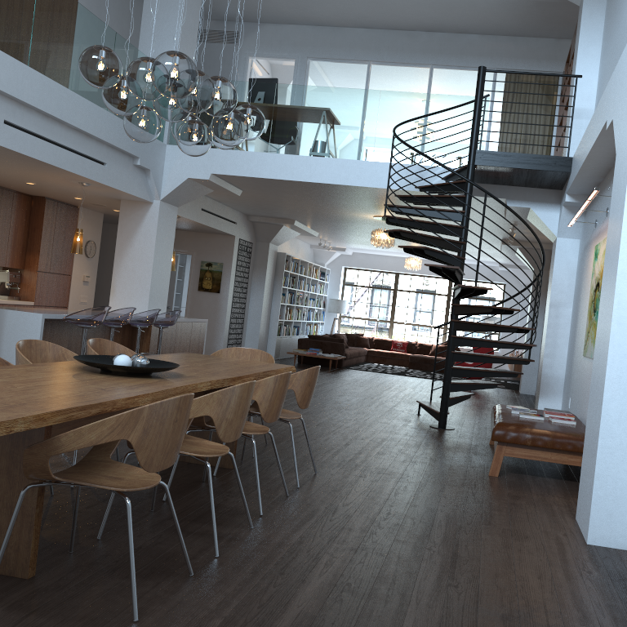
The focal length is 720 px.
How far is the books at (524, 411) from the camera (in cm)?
707.9
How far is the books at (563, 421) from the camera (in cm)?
674.1
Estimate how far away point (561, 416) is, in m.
7.048
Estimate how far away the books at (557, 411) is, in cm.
738.2
